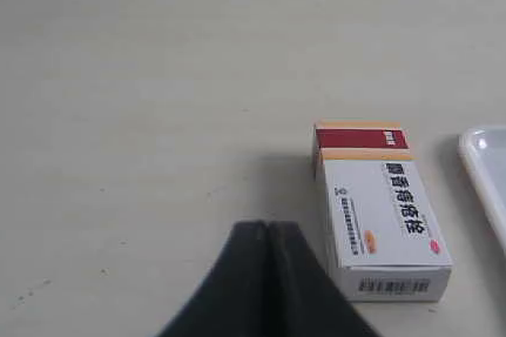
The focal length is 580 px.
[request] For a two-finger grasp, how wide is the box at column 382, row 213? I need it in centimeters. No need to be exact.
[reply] About 6 cm
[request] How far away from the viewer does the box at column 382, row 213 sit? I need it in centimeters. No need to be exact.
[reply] About 33 cm
